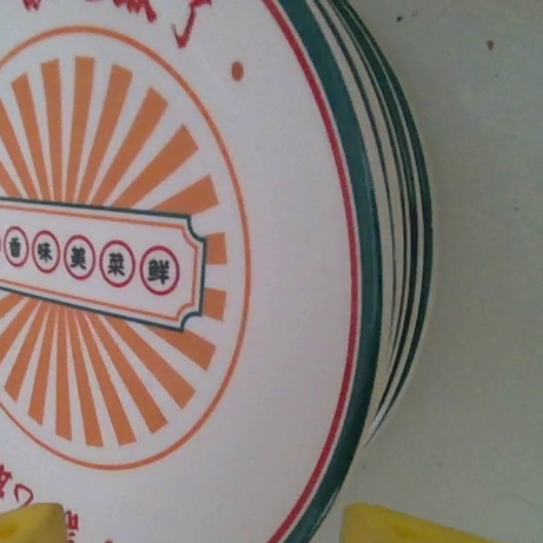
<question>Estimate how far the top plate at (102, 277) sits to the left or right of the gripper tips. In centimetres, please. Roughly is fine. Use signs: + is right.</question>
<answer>-3</answer>
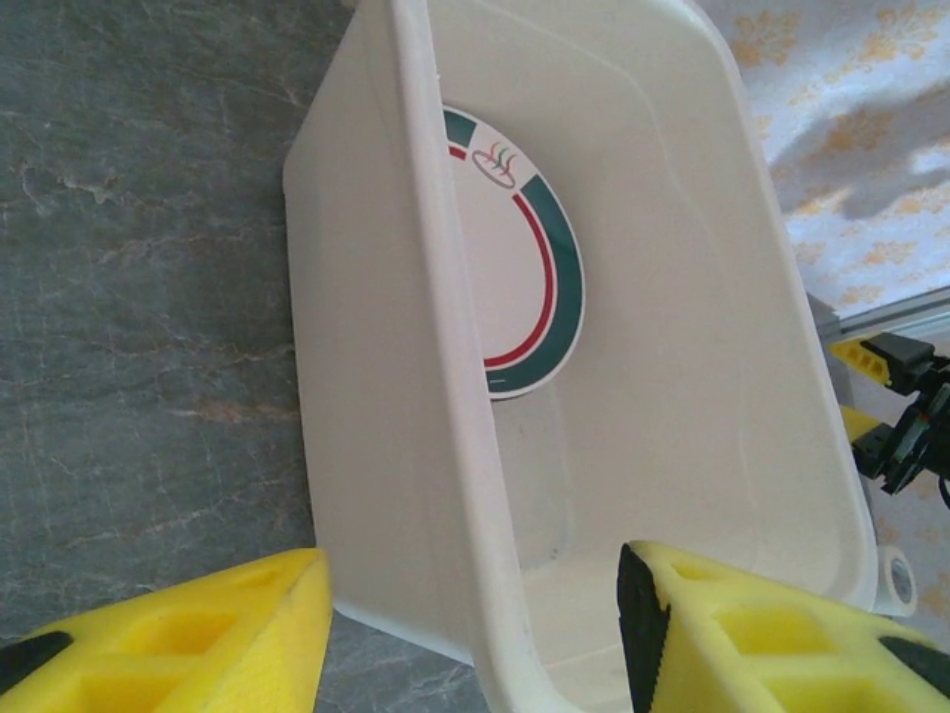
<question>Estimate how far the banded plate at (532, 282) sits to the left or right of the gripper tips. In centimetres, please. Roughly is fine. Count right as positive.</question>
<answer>4</answer>
